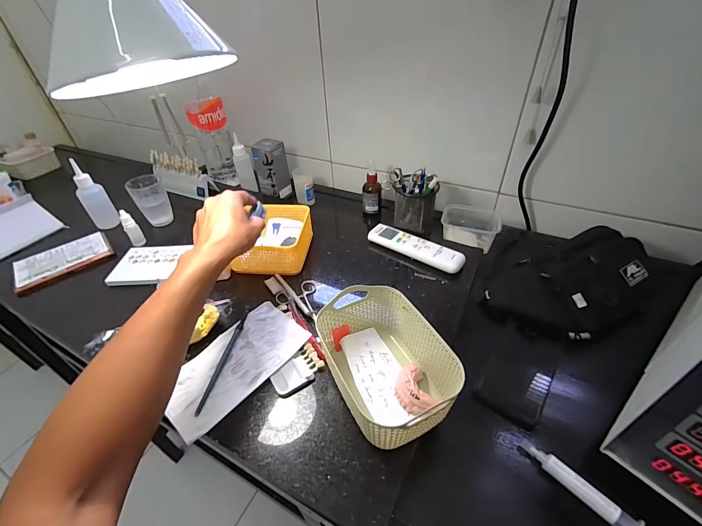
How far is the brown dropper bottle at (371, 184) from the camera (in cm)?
71.3
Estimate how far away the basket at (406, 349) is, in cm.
38.7
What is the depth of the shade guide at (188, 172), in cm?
79.1
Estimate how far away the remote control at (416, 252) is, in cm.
59.6
